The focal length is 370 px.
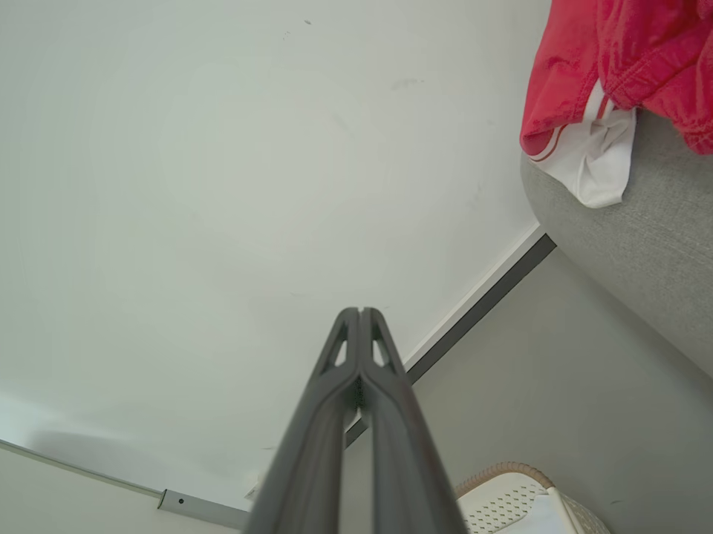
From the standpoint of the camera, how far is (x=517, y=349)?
0.675 meters

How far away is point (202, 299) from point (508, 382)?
618 mm

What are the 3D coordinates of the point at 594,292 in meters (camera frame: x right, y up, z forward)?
(0.402, -0.043, 0.601)

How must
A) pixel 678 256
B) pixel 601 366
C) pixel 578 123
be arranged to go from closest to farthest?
pixel 678 256
pixel 578 123
pixel 601 366

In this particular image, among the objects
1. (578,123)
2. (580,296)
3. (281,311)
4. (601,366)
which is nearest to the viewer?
(578,123)

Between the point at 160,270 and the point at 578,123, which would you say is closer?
the point at 578,123

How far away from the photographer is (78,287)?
719 millimetres

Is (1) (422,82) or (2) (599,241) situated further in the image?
(1) (422,82)

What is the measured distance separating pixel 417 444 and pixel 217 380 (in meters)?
0.886

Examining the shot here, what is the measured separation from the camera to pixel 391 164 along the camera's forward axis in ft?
2.073

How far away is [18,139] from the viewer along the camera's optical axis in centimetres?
58.7

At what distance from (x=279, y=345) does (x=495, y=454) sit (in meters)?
0.483

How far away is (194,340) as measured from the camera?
789 mm

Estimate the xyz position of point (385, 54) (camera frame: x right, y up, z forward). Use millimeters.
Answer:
(42, 312, 556)

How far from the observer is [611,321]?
548 millimetres

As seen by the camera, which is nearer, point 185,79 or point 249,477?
point 185,79

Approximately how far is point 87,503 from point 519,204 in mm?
1101

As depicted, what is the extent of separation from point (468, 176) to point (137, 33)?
54.5 cm

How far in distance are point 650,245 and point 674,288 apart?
3.1 cm

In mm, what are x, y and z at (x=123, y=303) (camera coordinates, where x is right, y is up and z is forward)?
(-474, -75, 741)

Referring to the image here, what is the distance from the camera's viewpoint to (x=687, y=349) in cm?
24.7

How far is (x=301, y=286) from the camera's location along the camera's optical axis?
0.737m

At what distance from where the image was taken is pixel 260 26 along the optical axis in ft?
1.755
